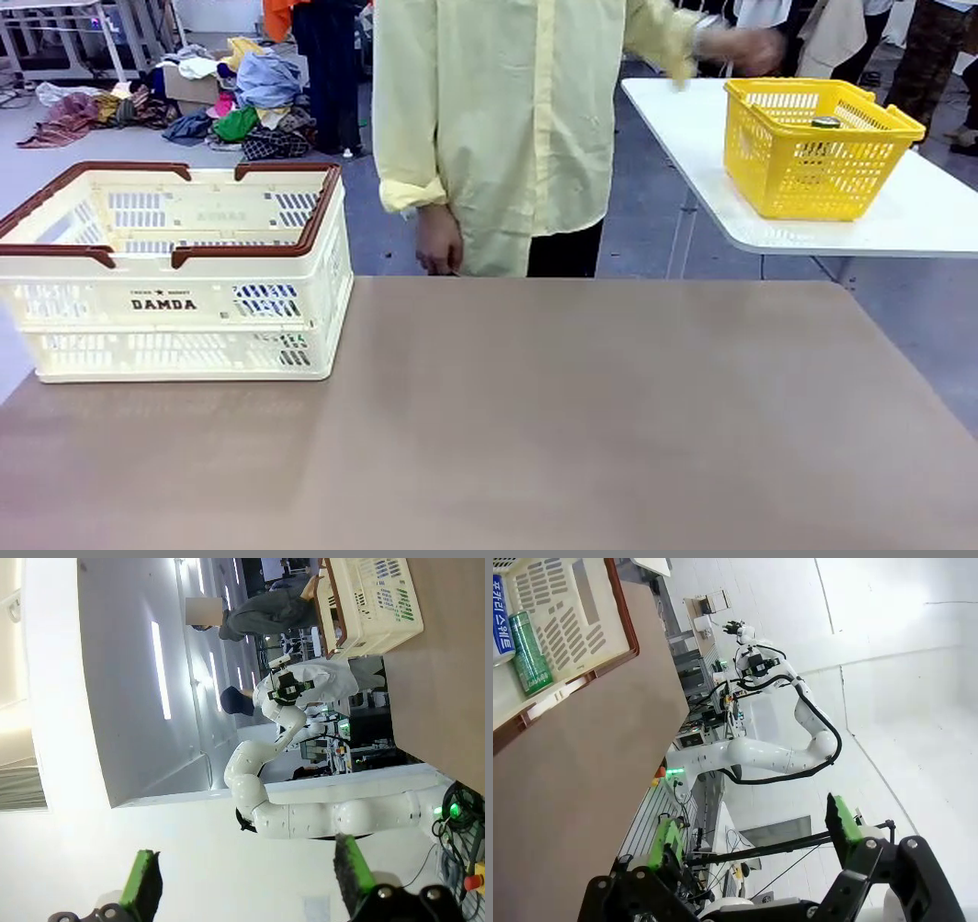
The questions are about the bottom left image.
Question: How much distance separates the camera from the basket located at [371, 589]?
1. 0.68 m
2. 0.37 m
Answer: 1

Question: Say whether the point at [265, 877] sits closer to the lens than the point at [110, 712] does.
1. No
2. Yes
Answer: 2

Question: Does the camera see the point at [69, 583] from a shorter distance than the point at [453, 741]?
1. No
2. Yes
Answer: 1

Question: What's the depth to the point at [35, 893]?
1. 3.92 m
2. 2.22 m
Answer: 2

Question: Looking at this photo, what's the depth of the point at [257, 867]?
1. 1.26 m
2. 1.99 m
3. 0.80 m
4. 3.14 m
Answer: 2

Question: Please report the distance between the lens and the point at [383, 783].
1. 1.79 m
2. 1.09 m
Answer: 1

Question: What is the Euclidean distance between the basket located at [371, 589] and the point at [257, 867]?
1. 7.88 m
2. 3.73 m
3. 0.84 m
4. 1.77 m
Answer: 4

